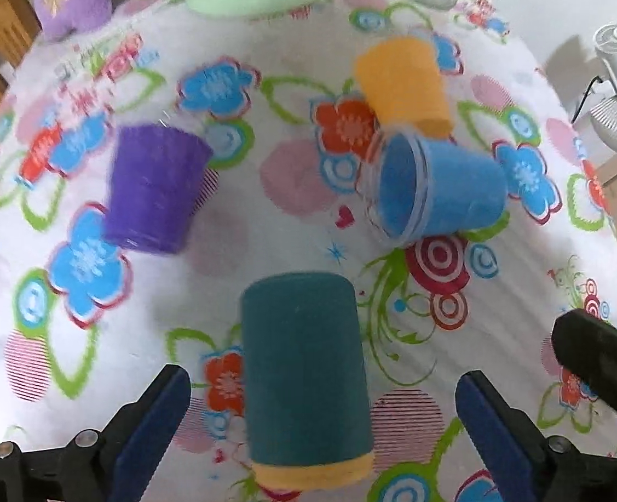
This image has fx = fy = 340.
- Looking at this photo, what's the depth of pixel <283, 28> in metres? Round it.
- 0.30 metres
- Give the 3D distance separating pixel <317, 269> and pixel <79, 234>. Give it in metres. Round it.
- 0.19 metres
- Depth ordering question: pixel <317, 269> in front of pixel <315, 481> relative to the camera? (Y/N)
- N
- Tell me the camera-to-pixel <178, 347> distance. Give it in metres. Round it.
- 0.20 metres
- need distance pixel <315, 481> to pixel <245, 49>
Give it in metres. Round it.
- 0.36 metres
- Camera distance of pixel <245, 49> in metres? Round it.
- 0.29 metres
